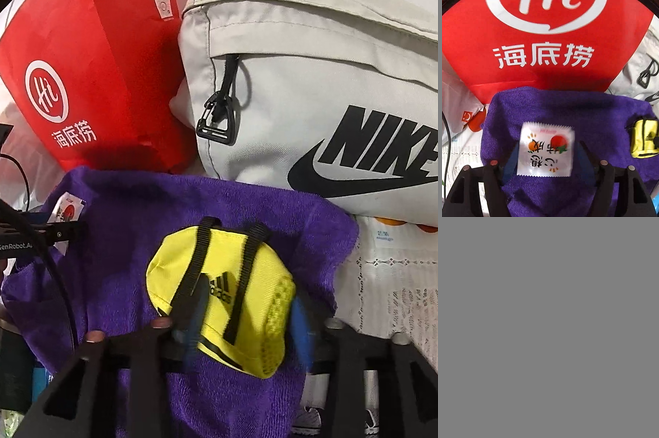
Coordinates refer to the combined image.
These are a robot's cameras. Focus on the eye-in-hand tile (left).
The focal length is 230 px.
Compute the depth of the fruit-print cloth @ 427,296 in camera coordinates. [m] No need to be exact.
0.12m
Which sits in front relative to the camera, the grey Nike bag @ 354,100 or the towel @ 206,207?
The grey Nike bag
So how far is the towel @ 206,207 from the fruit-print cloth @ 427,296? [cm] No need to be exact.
20cm
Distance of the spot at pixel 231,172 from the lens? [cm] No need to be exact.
18cm
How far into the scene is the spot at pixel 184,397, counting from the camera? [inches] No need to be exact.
5in
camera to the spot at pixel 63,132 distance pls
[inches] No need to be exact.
8in
